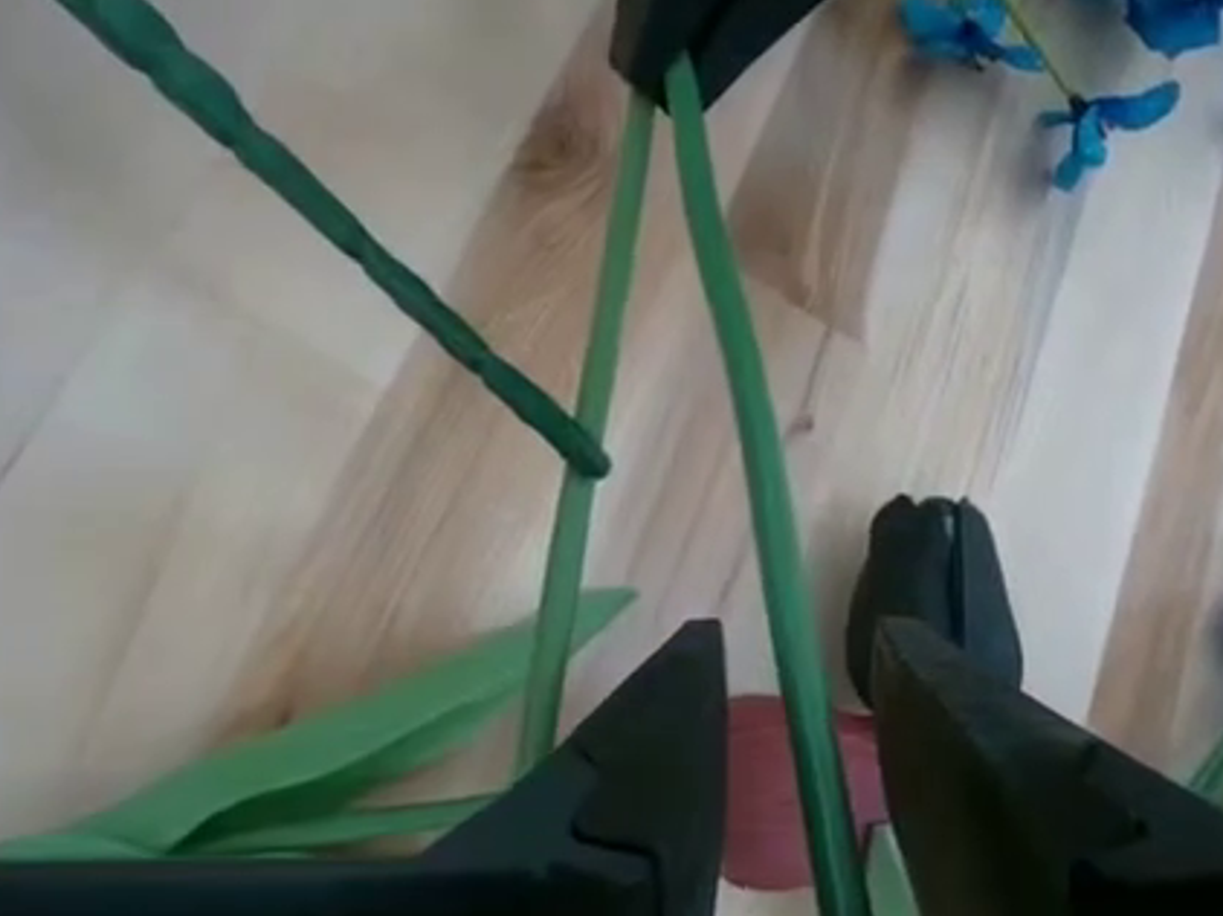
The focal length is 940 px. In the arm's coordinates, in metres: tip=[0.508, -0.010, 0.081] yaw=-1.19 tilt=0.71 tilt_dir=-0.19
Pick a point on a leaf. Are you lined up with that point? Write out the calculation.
Leaf: pixel (297, 772)
Going straight down, the gripper lands at: (591, 678)
Offset right in the picture ≈ -0.050 m
Offset up in the picture ≈ -0.015 m
Picture right, in the arm's axes = (cos(yaw), sin(yaw)) = (cos(-1.19), sin(-1.19)) = (0.372, -0.928)
Picture up, in the arm's axes = (-sin(yaw), cos(yaw)) = (0.928, 0.372)
Move = offset right * picture right + offset up * picture up = -0.050 * (0.372, -0.928) + (-0.015) * (0.928, 0.372) = (-0.033, 0.041) m
New position = tip + move = (0.508, -0.010) + (-0.033, 0.041) = (0.475, 0.031) m
Length of the move = sqrt((-0.033)^2 + 0.041^2) = 0.053 m
Lined up (within 0.02 m)? 0.053 >= 0.02, so no
